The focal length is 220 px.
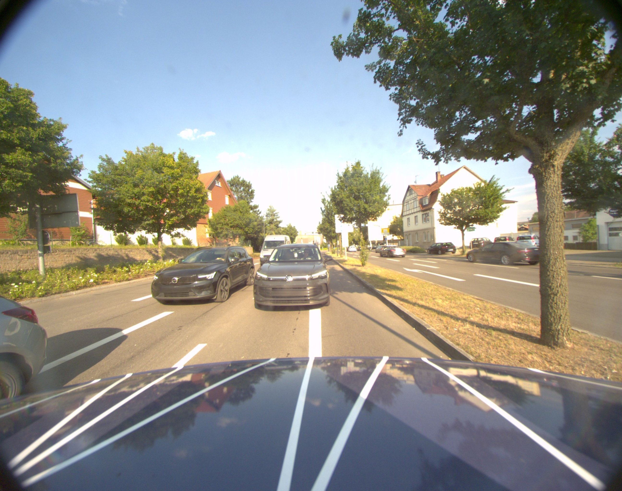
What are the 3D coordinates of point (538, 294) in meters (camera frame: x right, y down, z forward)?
(6.72, 1.39, 6.48)

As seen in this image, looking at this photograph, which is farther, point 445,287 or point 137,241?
point 137,241

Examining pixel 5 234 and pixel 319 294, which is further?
pixel 5 234

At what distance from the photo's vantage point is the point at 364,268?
1319 centimetres

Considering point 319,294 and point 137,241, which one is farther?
point 137,241

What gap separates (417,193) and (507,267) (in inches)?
1059

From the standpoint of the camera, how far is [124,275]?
1120cm

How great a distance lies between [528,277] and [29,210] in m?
21.8

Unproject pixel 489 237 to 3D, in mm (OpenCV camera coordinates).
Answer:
(26381, -1489, 32477)

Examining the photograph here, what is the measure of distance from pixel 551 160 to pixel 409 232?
1649 inches

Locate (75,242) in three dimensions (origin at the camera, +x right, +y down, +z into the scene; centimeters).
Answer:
(-2069, -47, 1906)

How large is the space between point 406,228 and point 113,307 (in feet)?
143

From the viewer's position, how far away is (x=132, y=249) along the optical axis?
2100 cm

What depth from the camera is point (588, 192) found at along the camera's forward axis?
38.5 feet

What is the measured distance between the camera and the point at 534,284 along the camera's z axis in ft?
26.5

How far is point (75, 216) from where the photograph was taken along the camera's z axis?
927 cm

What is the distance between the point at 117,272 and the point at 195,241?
66.6 feet

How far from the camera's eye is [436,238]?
32.6 meters

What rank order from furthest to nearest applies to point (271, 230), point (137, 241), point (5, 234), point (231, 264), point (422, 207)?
point (271, 230) → point (422, 207) → point (137, 241) → point (5, 234) → point (231, 264)

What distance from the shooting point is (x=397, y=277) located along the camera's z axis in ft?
31.8

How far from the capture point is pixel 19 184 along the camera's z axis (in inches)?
271

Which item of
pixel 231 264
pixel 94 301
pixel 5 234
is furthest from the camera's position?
pixel 5 234

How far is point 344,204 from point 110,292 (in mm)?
11224
